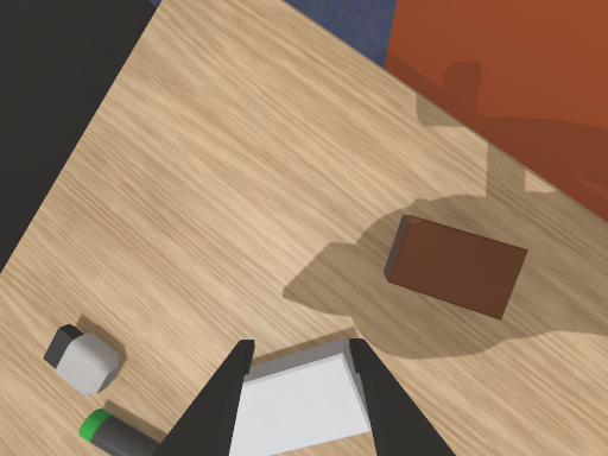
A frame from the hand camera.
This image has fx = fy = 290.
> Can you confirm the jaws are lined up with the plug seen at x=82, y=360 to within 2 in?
no
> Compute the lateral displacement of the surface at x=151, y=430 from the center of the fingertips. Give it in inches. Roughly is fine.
4 in to the left, more or less.
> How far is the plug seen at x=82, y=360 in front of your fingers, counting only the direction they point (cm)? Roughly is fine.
Roughly 3 cm ahead of the tips.
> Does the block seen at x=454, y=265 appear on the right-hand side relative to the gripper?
yes
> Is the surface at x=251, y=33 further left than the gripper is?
yes
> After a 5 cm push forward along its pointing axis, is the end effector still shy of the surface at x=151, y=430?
no
